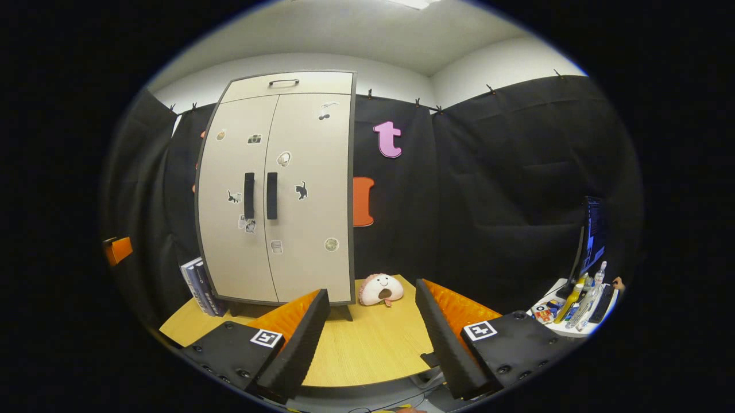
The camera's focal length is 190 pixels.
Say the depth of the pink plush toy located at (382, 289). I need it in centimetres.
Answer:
77.6 cm
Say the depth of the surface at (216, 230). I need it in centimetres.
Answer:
45.2 cm
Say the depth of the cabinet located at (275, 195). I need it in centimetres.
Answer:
48.9 cm
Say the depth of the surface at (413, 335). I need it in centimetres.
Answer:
51.7 cm
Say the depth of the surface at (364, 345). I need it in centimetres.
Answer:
47.8 cm
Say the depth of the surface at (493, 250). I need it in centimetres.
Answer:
85.2 cm
